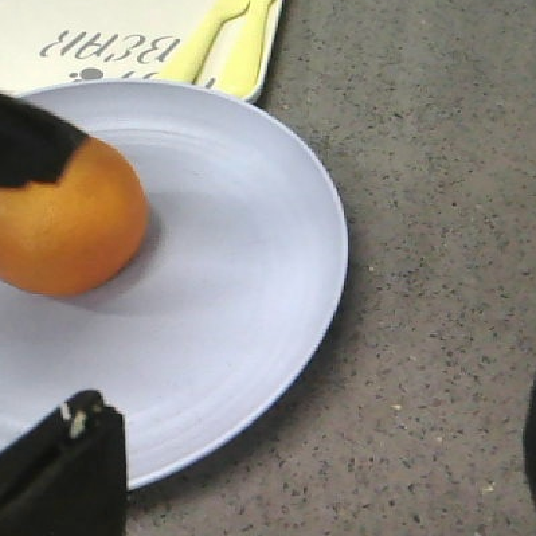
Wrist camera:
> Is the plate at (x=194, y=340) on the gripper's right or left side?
Left.
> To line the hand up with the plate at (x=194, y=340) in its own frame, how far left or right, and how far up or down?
Left by 0.054m and down by 0.067m.
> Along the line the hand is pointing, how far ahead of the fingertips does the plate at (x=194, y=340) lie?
Around 0.158m.
